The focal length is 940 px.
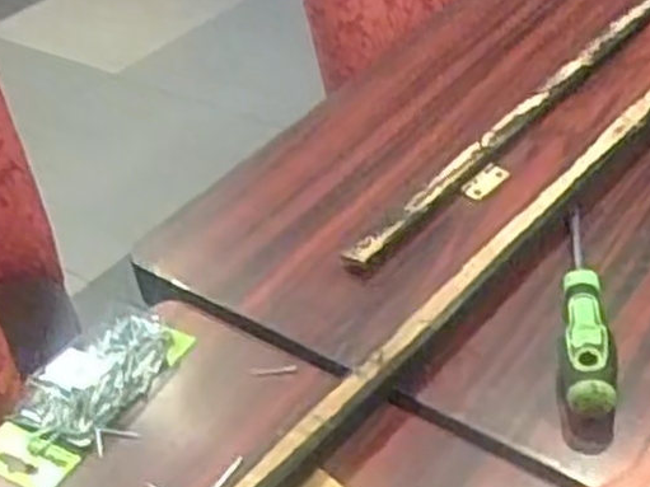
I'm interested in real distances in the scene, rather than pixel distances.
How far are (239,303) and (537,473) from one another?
0.210m

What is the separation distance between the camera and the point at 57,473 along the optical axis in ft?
1.623

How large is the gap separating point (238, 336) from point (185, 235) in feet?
0.311

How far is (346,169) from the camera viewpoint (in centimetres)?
66.3

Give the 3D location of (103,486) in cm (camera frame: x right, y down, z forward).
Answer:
(-11.2, 12.3, 48.5)

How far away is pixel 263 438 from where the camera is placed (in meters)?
0.504

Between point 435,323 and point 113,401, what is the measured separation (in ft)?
0.600

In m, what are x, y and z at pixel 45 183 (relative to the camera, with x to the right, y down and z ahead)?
(-0.638, -0.137, 2.188)

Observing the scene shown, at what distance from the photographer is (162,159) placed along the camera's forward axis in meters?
2.265

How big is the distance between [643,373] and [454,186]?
0.618ft

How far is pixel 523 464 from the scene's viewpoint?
462 mm

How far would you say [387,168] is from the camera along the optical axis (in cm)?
66.5

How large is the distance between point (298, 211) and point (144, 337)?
136 mm

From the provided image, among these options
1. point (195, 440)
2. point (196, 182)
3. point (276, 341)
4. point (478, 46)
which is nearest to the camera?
point (195, 440)

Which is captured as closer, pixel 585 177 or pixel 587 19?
pixel 585 177

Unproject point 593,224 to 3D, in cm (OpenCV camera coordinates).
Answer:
(17.0, -1.2, 59.0)

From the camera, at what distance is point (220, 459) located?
0.494 m

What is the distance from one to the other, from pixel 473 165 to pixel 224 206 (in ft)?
0.563

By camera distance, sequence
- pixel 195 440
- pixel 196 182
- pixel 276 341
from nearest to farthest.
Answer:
pixel 195 440 < pixel 276 341 < pixel 196 182

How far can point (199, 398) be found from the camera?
0.521m

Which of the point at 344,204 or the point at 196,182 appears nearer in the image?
the point at 344,204

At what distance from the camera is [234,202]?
644 millimetres

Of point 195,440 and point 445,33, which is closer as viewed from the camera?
point 195,440
